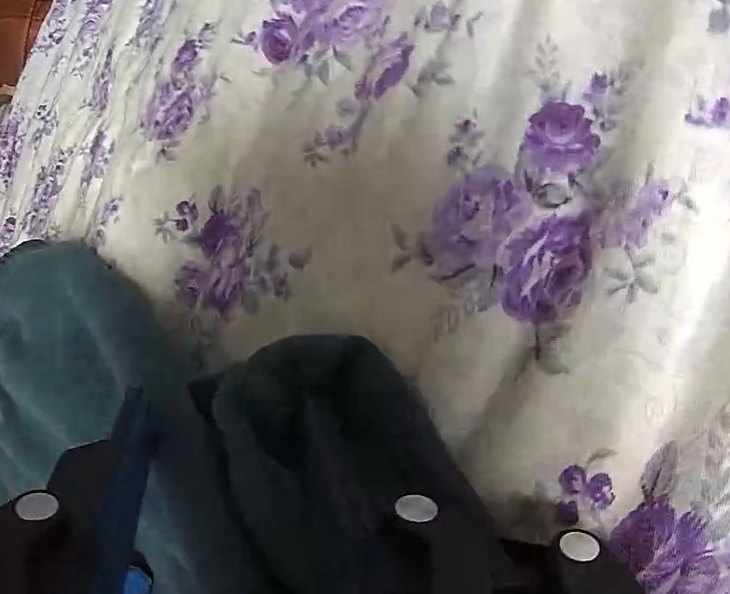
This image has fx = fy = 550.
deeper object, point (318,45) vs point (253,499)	point (318,45)
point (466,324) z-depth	10.9 centimetres
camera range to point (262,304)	15.1 centimetres
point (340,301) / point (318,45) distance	8.3 centimetres
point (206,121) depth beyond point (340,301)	4.9 centimetres
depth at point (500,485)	9.5 centimetres
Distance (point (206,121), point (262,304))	7.5 centimetres
